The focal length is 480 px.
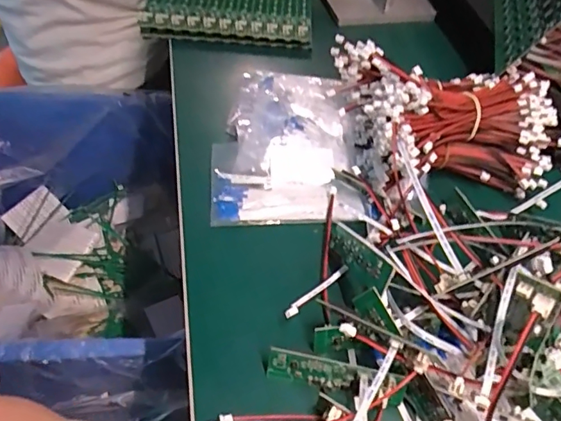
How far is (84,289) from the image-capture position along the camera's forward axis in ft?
2.319

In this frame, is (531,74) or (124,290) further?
(124,290)

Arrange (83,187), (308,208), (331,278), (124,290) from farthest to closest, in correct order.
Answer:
(83,187) → (124,290) → (308,208) → (331,278)

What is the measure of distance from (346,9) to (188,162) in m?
0.315

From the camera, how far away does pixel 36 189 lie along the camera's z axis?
2.594ft

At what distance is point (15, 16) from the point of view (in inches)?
27.51

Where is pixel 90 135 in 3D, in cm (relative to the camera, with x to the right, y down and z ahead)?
(-27.7, -10.9, 71.6)

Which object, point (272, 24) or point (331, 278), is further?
point (272, 24)

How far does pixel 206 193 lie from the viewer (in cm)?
37.9

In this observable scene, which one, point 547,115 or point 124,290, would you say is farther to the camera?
point 124,290

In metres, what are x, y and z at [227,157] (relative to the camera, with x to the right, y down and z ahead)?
(-0.044, -0.044, 0.401)

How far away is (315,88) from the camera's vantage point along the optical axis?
441 millimetres

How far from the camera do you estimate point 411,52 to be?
2.158ft

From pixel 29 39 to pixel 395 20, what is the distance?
514mm

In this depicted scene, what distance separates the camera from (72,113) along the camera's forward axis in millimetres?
684

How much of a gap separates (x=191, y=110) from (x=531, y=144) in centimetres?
30.3

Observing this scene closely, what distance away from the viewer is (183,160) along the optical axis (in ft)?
1.336

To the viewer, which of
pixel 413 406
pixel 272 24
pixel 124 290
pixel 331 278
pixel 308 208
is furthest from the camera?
pixel 124 290

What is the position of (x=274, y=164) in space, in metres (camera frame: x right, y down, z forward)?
(-0.005, -0.038, 0.403)

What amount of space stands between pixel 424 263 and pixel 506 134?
0.143 metres

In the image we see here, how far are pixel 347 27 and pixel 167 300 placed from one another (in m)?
0.436

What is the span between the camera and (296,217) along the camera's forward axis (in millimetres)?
377

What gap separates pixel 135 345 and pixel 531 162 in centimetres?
39.5
